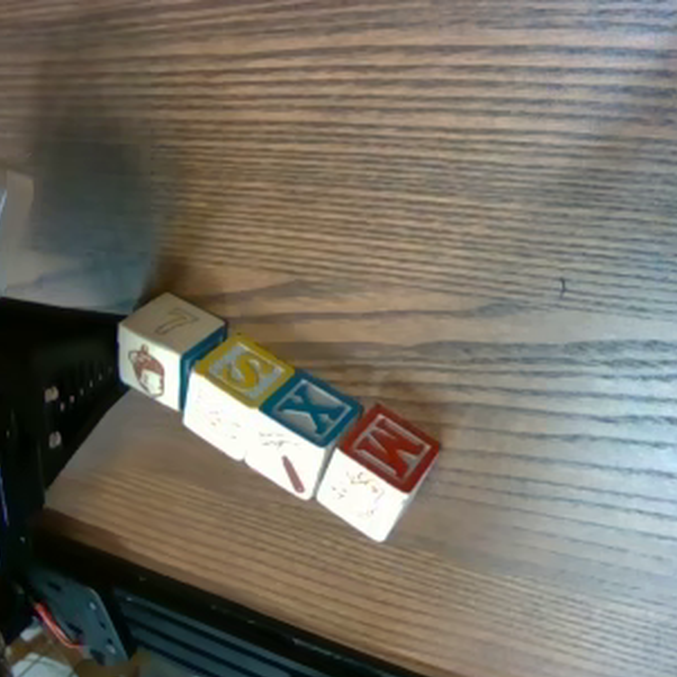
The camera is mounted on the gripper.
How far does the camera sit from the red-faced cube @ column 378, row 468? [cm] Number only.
25.1
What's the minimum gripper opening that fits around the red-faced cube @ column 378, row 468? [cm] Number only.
3.1
